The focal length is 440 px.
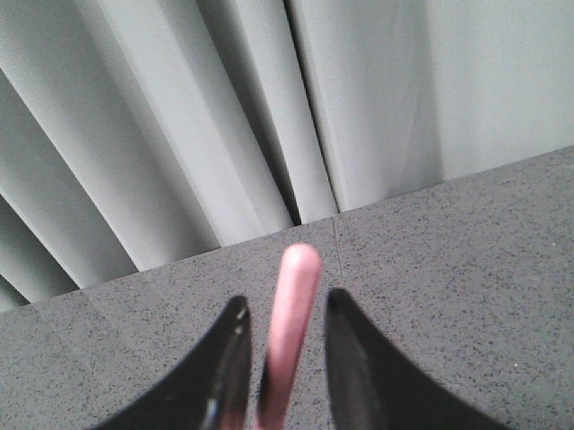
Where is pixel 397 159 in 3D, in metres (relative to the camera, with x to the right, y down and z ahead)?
(0.116, -0.046, 0.451)

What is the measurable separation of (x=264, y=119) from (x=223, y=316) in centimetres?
34.6

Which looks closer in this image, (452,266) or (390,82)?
(452,266)

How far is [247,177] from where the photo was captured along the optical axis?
440 mm

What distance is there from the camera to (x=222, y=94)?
1.309 ft

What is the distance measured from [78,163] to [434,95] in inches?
13.85

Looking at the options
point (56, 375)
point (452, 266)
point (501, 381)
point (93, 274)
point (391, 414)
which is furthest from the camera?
point (93, 274)

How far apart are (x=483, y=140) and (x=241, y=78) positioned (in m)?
0.251

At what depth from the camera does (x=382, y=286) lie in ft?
1.193

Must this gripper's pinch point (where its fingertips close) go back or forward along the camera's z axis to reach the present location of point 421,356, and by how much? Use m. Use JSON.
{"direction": "forward", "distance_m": 0.185}

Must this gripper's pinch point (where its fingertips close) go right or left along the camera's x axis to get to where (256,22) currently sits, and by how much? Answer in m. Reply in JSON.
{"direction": "left", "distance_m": 0.025}

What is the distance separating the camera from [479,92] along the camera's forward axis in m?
0.423

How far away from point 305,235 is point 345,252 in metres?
0.057

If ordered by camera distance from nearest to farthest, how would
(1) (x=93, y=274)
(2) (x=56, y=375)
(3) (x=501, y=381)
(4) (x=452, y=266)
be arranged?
(3) (x=501, y=381), (4) (x=452, y=266), (2) (x=56, y=375), (1) (x=93, y=274)

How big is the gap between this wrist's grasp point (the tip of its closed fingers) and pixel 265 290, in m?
0.295

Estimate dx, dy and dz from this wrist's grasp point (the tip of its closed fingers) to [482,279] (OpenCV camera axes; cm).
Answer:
(14.7, 2.5, 21.8)

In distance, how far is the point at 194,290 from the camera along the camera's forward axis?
44.4 centimetres

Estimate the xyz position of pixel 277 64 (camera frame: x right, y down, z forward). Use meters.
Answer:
(-0.006, -0.119, 0.378)

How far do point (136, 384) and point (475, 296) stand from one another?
27.8 centimetres

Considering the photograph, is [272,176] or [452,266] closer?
[452,266]

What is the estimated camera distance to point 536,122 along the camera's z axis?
42.1cm

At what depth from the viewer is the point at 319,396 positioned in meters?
0.303

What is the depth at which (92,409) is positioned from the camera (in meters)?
0.363

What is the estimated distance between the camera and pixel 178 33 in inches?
14.36

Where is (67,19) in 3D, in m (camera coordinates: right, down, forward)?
(-0.187, -0.160, 0.385)

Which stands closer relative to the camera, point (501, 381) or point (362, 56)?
point (501, 381)

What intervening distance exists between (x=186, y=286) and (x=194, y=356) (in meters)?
0.385
